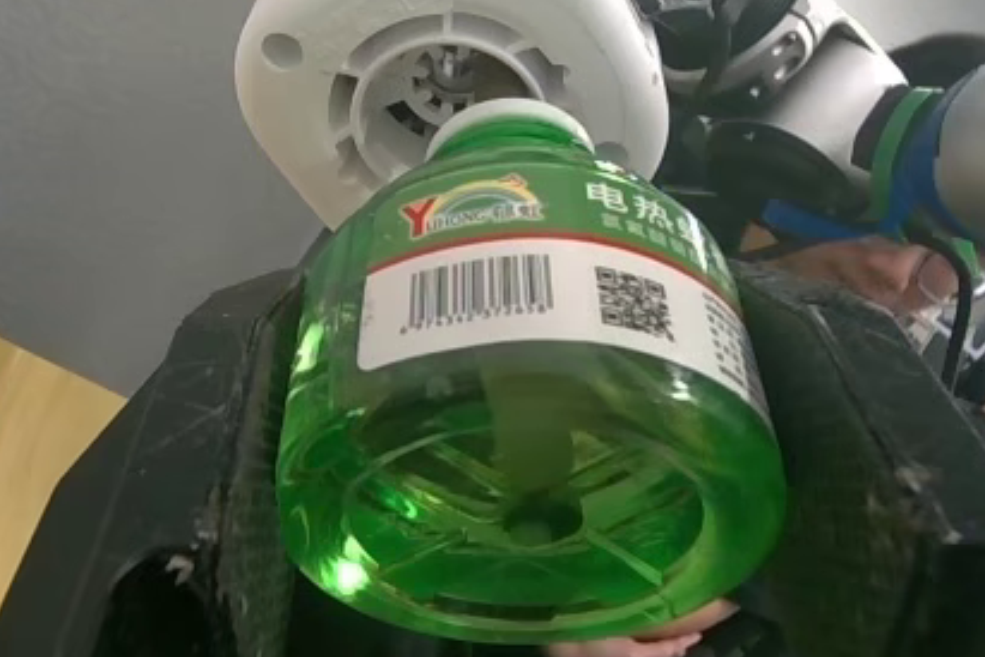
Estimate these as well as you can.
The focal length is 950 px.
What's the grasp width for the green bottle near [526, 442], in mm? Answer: Approximately 37 millimeters.
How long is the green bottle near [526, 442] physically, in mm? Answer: Approximately 55 millimeters.
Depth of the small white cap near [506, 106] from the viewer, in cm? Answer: Approximately 10.3 centimeters.
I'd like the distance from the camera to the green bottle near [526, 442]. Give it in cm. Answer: Approximately 7.0 centimeters.
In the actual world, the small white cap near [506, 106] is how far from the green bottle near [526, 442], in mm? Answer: Approximately 44 millimeters.
